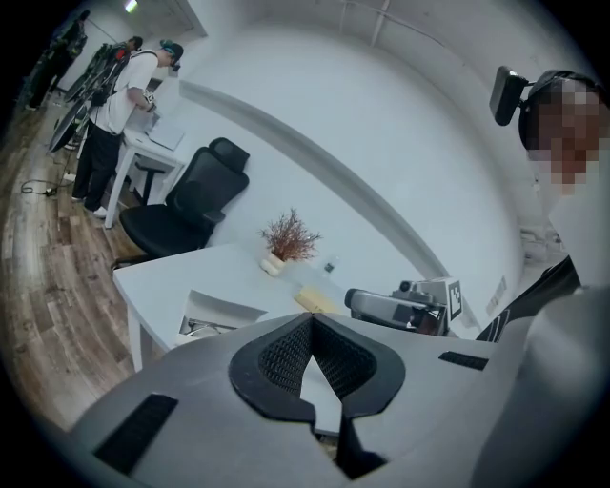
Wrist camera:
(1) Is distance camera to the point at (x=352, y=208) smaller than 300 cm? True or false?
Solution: True
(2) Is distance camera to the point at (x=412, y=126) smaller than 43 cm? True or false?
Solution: False
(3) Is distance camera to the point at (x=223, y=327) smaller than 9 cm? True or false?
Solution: False
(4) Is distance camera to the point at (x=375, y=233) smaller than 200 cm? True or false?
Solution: True
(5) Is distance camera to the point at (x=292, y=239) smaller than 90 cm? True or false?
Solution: True
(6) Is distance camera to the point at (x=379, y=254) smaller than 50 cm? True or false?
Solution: False
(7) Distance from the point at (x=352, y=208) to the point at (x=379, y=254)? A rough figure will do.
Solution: 44 cm
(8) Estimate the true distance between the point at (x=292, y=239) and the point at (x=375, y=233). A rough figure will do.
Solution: 81 cm
